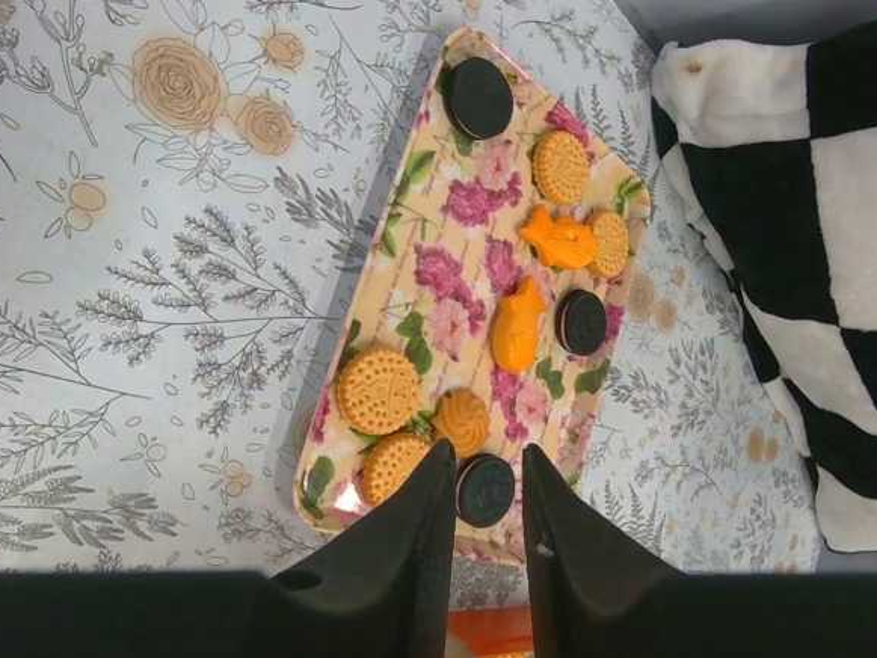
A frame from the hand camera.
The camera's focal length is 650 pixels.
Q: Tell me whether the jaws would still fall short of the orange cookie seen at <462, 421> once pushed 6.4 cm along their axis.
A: Yes.
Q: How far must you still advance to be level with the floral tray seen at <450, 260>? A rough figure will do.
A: Still 22 cm.
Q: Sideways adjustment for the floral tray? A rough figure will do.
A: 3 cm left or so.
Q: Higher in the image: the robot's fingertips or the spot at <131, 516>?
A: In the image, the robot's fingertips appear higher than the spot at <131, 516>.
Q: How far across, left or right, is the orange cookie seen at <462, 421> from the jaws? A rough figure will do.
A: 2 cm left or so.
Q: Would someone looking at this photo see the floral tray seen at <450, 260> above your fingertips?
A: Yes.
